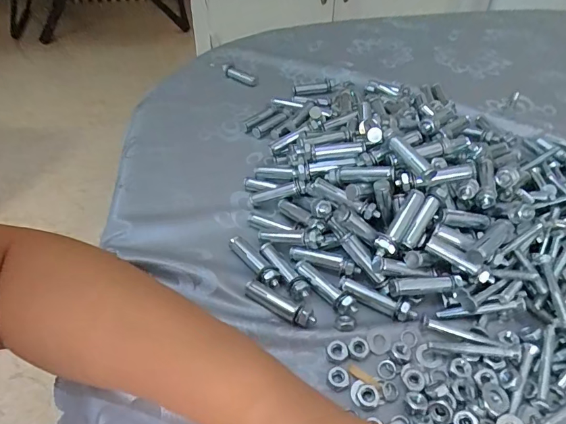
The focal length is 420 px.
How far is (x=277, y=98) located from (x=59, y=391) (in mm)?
343

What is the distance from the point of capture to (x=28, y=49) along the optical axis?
2173 mm

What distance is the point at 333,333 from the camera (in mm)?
278

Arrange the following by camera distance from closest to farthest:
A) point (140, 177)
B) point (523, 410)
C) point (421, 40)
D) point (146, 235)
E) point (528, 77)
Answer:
point (523, 410) < point (146, 235) < point (140, 177) < point (528, 77) < point (421, 40)

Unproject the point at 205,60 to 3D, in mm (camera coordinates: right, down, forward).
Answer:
(-106, -208, 575)

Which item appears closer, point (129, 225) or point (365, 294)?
point (365, 294)

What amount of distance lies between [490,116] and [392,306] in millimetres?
287

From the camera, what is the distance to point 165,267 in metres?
0.31

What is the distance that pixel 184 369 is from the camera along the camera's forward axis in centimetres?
20.3

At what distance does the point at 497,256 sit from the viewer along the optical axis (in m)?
0.29

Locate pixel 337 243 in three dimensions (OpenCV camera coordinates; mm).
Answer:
(43, 25, 332)

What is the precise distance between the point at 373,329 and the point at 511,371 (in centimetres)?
8.6

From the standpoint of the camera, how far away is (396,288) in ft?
0.93

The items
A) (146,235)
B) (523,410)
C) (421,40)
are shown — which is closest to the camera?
(523,410)

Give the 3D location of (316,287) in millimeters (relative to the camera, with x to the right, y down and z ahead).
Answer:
(24, 55, 302)

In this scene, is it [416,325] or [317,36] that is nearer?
[416,325]

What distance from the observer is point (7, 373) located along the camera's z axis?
98.9 cm

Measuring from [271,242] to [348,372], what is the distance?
11.1cm

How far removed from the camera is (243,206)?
0.36 meters

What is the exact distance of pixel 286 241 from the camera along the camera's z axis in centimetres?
32.2

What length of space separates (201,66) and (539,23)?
545 mm

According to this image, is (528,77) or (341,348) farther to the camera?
(528,77)

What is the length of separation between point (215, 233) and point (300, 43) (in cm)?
39.3
